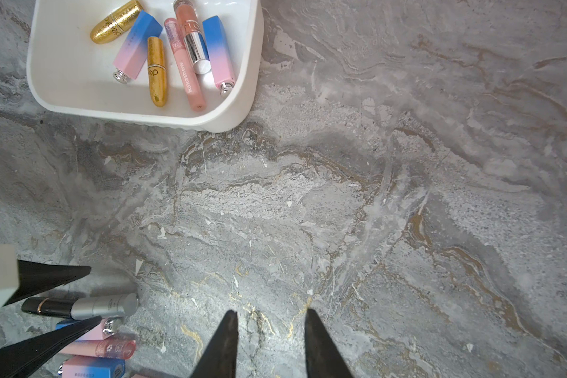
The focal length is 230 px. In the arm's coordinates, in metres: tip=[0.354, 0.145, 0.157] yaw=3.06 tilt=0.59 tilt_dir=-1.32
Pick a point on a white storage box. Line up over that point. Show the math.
White storage box: pixel (74, 86)
Going straight down, the gripper lands at: (303, 258)
Error right in the image ≈ -0.267 m
Error up in the image ≈ 0.183 m
Image right, in the arm's axes = (cos(yaw), sin(yaw)) = (cos(3.06), sin(3.06)) = (-0.997, 0.082)
Image up, in the arm's axes = (-sin(yaw), cos(yaw)) = (-0.082, -0.997)
Move = error right × image right + error up × image up = -0.267 × (-0.997, 0.082) + 0.183 × (-0.082, -0.997) = (0.251, -0.204) m
Target = tip + move = (0.354, 0.145) + (0.251, -0.204) = (0.605, -0.059) m
Distance to move = √(0.251² + (-0.204)²) = 0.323 m
Lined up to begin with (within 0.02 m)? 0.323 ≥ 0.02, so no
